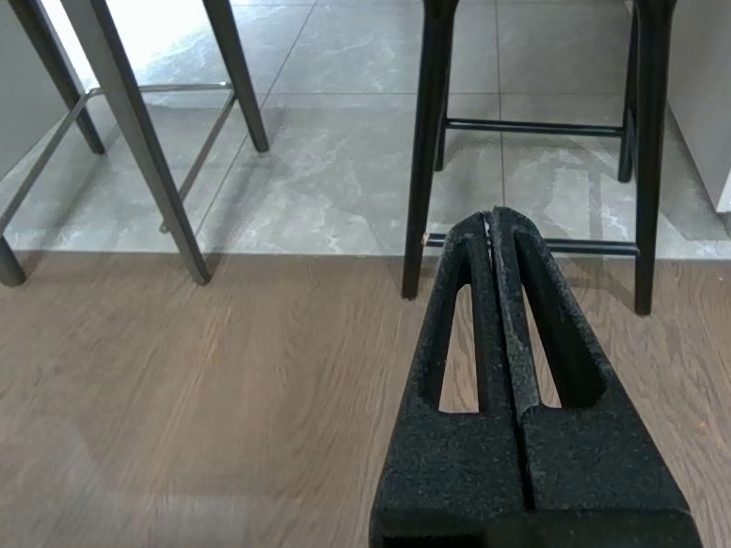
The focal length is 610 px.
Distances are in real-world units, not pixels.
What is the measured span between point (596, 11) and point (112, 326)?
62.32 inches

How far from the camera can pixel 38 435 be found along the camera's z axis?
94.3 centimetres

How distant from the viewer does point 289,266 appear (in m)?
1.120

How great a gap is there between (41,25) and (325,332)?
2.700 feet

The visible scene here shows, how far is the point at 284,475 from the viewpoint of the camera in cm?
84.3

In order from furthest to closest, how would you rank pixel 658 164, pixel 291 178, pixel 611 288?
pixel 291 178
pixel 611 288
pixel 658 164

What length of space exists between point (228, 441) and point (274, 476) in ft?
0.301

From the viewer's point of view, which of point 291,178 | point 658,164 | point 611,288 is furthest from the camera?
point 291,178

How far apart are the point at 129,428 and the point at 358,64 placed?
1.110 m

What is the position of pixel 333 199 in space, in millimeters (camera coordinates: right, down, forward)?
(-62, -150, 1244)

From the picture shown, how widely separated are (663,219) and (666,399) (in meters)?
0.403

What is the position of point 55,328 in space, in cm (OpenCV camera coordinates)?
(-50.8, 8.9, 108.5)

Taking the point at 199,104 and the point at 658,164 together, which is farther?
the point at 199,104

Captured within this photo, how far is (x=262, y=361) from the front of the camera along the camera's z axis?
981 millimetres

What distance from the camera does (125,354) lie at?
40.40 inches

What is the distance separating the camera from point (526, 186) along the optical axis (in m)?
1.206

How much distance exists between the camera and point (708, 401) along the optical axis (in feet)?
2.698

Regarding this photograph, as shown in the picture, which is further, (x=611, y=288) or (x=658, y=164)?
(x=611, y=288)

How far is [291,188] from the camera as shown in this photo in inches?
50.59

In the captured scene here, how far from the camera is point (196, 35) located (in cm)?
188.2

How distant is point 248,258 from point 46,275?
1.190 ft

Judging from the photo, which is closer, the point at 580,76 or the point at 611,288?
the point at 611,288

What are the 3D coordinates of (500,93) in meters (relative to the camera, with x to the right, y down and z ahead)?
(0.335, -0.449, 1.474)
